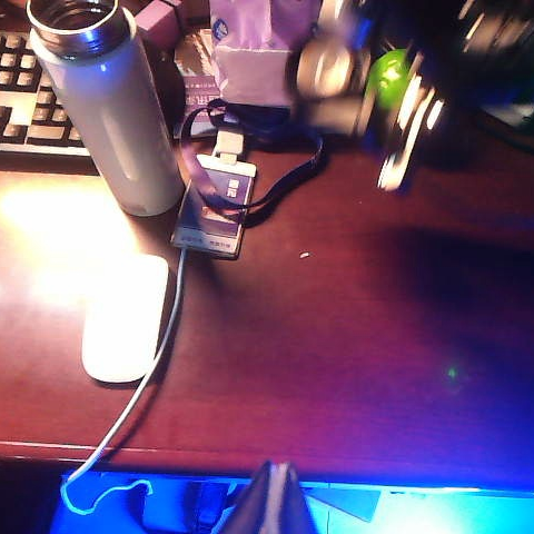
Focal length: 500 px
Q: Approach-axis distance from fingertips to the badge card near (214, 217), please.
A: 14.6 inches in the pointing direction.
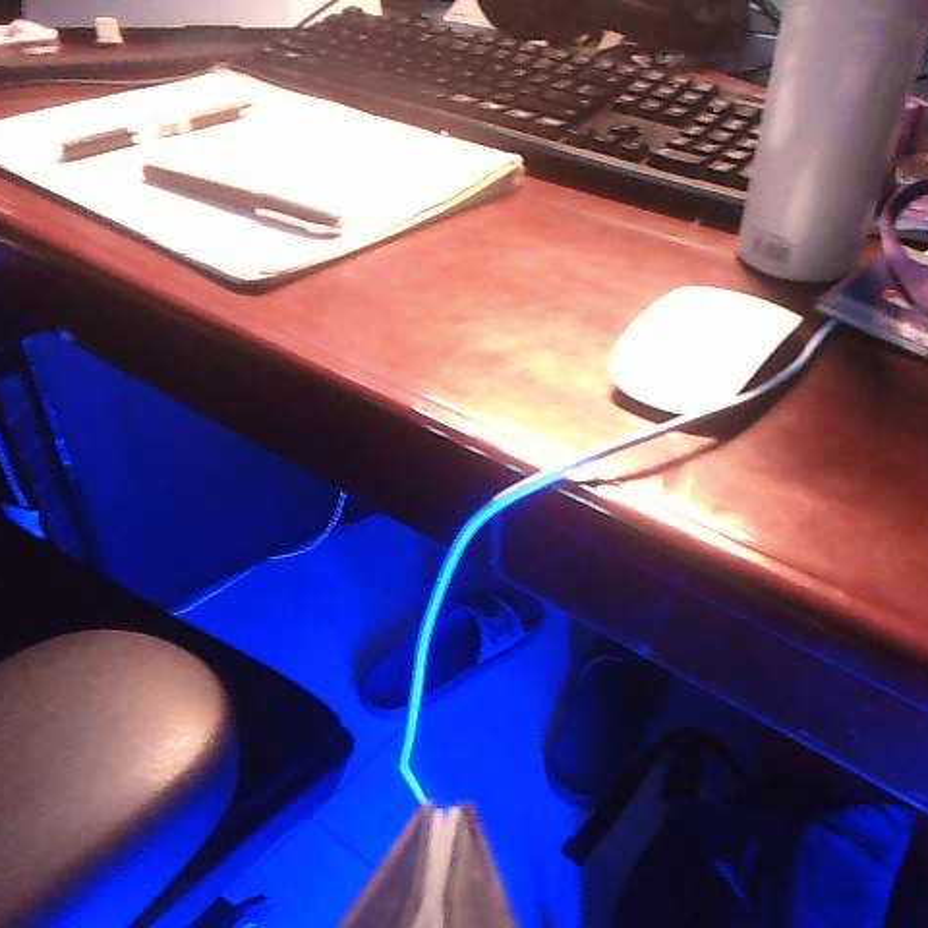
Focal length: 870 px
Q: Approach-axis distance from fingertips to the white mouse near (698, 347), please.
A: 11.6 inches in the pointing direction.
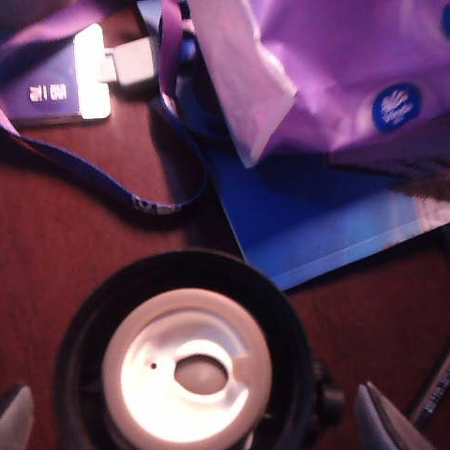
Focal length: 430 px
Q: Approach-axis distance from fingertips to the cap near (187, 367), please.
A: 0.3 inches in the pointing direction.
